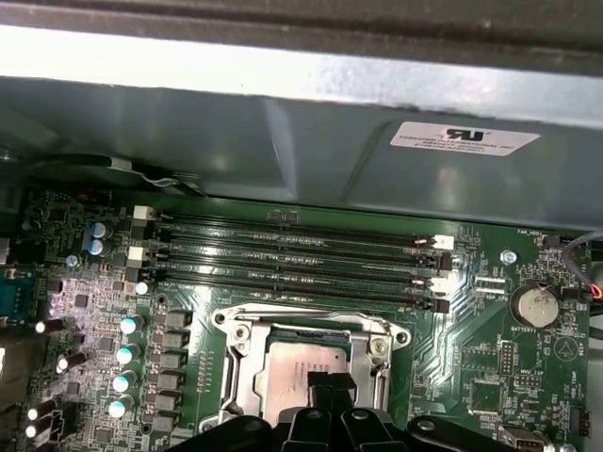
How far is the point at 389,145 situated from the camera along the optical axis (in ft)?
0.319

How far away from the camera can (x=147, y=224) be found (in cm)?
18.5

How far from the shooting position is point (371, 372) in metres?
0.186

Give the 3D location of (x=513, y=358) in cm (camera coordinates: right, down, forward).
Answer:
(10.9, 6.5, 19.0)

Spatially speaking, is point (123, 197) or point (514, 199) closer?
point (514, 199)

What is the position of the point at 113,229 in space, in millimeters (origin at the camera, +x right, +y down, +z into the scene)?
(-101, -1, 199)

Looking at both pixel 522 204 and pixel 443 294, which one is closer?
pixel 522 204

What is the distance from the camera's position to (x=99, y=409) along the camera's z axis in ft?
0.627

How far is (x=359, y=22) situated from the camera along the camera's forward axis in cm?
4.8

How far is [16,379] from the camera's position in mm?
183

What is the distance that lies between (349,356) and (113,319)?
0.124m

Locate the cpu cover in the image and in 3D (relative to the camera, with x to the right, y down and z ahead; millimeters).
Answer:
(242,362), at (-30, 66, 186)

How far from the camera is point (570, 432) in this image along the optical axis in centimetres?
18.6

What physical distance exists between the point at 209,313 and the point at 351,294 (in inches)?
2.94

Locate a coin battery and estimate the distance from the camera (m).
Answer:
(536, 303), 0.185 m

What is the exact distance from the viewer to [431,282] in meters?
0.179

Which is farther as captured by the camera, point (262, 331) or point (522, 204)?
point (262, 331)

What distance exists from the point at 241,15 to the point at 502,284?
19.1 centimetres

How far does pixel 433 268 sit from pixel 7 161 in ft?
0.633
